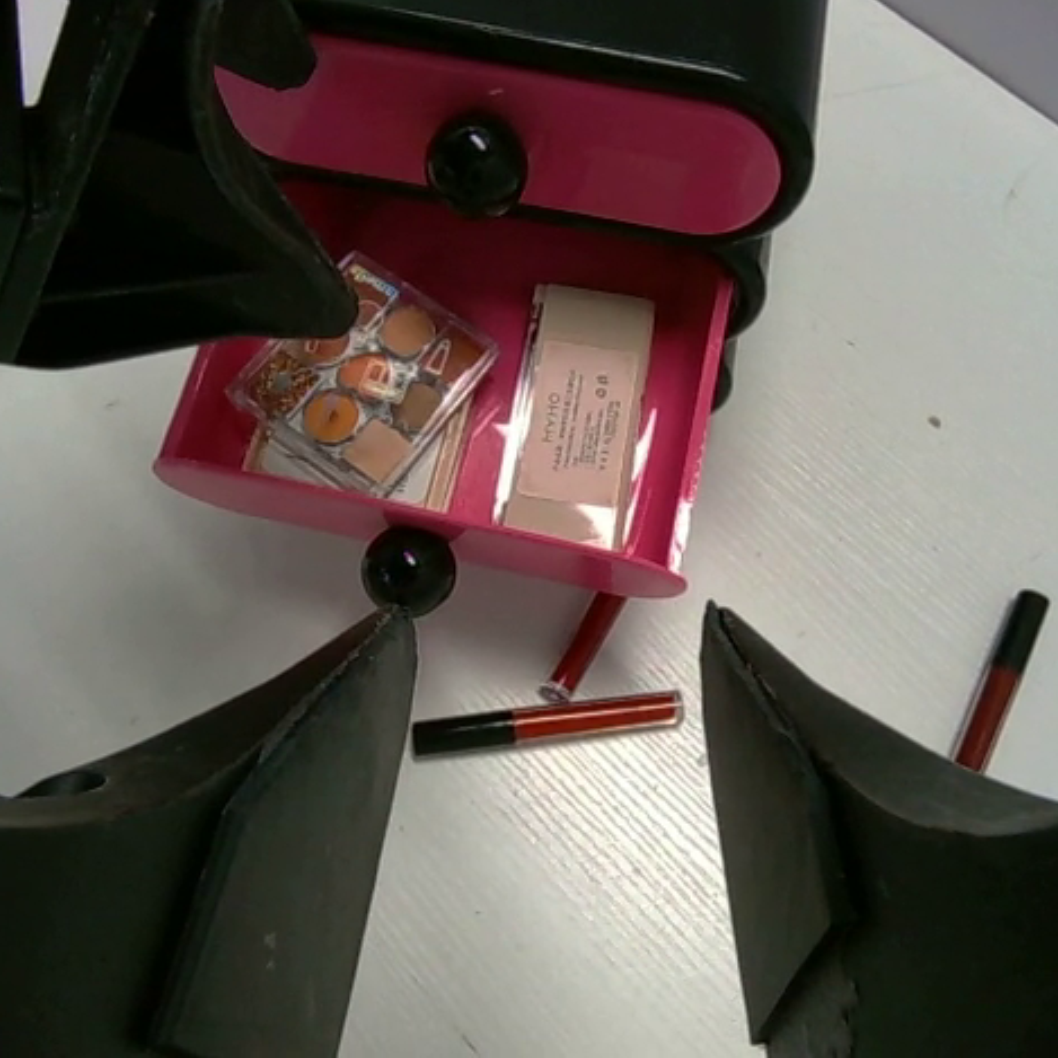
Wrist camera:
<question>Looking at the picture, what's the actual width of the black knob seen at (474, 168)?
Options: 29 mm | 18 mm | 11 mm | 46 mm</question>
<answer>29 mm</answer>
